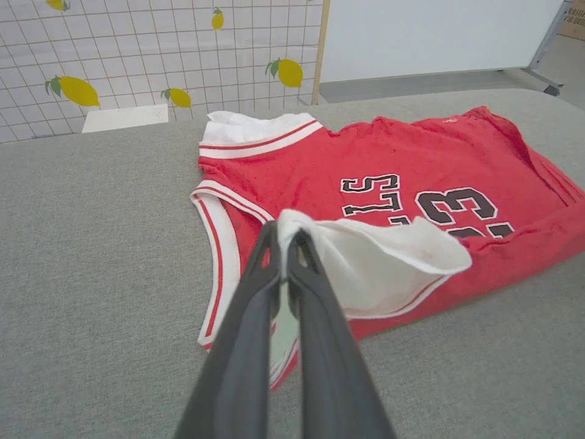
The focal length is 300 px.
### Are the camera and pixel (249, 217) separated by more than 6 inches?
yes

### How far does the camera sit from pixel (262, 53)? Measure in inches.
It's roughly 32.3 inches from the lens.

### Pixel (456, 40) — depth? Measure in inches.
47.2 inches, roughly.

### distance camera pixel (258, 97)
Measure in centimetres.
It's about 91.6 centimetres away.

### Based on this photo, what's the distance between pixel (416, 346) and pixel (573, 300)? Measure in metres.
0.159 metres

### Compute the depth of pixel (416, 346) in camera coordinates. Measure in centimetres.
It's about 22.4 centimetres away.

